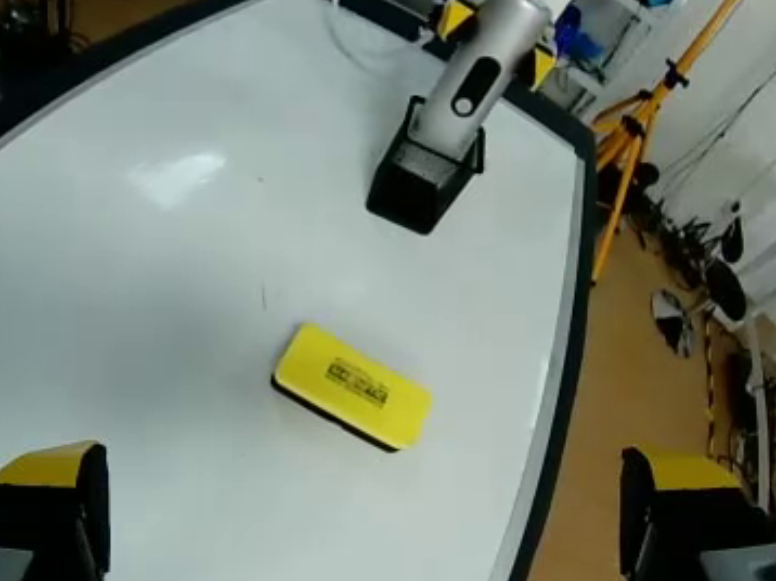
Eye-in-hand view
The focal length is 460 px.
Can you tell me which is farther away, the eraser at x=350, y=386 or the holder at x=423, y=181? the holder
